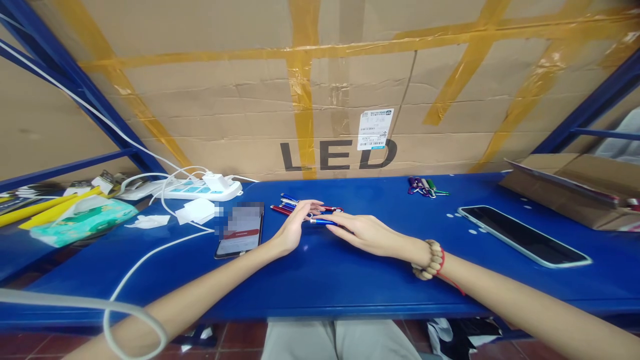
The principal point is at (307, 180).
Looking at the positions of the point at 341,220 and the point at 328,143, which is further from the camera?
the point at 328,143

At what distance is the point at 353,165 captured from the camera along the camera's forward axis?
48.6 centimetres

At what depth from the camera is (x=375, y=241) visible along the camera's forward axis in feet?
0.752

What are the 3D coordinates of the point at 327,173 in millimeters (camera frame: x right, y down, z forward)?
(65, -32, 510)

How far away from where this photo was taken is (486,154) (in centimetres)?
46.6

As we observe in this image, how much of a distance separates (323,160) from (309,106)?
0.615 feet

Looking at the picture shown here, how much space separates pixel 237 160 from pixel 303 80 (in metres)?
0.319

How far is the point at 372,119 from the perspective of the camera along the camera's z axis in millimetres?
389

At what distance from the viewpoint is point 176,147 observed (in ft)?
1.441

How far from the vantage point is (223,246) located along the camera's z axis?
0.918 feet

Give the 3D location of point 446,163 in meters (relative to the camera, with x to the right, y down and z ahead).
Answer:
(0.426, -0.071, 0.484)

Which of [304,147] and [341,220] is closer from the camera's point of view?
[341,220]

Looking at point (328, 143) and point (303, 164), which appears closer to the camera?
point (328, 143)

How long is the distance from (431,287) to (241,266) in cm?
25.8

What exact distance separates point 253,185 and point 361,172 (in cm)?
35.2

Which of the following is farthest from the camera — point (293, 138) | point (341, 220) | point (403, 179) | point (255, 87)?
point (403, 179)

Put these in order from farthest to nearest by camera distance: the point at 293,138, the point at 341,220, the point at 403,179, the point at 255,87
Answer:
1. the point at 403,179
2. the point at 293,138
3. the point at 255,87
4. the point at 341,220

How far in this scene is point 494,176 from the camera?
489mm

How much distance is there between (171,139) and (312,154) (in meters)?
0.385

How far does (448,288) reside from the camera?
208 mm

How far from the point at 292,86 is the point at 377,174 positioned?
15.32 inches

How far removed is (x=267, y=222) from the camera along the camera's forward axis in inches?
13.77

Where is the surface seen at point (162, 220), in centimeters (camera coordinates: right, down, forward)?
(-31.9, 11.6, 34.7)
